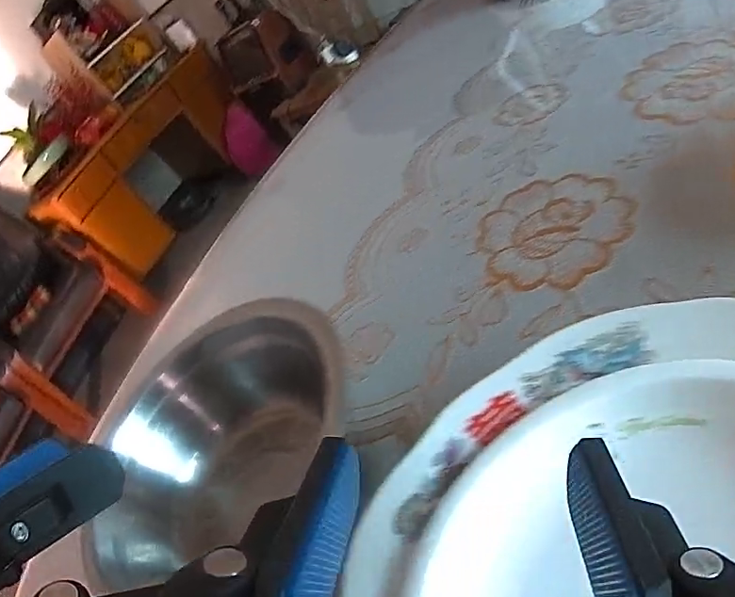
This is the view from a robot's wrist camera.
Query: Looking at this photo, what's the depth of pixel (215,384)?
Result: 0.319 meters
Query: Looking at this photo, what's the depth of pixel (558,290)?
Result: 0.264 meters
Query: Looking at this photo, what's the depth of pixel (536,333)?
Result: 0.254 meters
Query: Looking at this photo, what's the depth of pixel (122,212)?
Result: 2.584 meters
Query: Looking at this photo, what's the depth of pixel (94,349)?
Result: 2.679 meters
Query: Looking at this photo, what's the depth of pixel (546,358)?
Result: 0.191 meters
